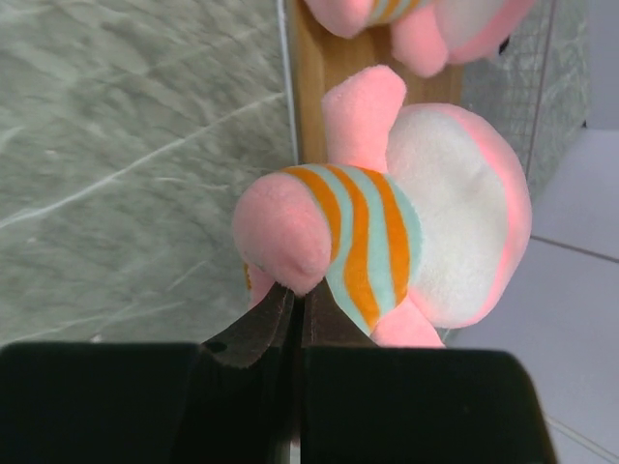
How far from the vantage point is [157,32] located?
195 mm

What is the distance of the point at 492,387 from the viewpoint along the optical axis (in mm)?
31

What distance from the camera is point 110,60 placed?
0.186 m

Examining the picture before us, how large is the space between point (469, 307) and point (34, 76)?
22.5 centimetres

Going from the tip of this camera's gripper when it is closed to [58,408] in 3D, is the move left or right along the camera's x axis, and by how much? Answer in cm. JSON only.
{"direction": "left", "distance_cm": 1.6}

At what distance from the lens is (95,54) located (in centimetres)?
18.1

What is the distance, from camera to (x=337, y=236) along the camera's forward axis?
5.34 inches

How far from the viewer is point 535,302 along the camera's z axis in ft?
1.797

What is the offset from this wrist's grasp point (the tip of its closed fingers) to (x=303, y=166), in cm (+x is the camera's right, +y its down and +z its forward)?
(0.0, -4.3, 0.1)

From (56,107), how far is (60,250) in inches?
2.81

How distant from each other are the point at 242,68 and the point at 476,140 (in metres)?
0.143

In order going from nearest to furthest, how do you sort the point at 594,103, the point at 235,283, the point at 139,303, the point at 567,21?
1. the point at 139,303
2. the point at 235,283
3. the point at 567,21
4. the point at 594,103

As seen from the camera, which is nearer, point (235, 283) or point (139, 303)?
point (139, 303)

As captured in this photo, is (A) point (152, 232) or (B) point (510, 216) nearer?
(B) point (510, 216)

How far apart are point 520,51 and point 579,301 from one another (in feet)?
1.117

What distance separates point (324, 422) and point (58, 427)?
0.83 inches

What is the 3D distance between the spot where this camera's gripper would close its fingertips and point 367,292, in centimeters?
2.7

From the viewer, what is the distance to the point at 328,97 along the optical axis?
0.556 feet

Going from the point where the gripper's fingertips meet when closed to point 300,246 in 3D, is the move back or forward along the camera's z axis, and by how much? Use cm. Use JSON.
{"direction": "back", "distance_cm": 2.8}

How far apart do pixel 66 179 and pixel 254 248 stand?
0.123 metres

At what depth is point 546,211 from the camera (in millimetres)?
614

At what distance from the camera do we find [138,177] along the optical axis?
20.9 centimetres

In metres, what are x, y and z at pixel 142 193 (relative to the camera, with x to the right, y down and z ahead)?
(-0.098, -0.020, 0.213)

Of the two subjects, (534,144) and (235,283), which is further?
(534,144)

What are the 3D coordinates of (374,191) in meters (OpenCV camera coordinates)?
(0.024, -0.016, 0.156)

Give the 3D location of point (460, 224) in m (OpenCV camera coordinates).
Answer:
(0.065, -0.002, 0.171)

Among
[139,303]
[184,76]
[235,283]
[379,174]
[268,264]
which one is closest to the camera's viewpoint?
[268,264]
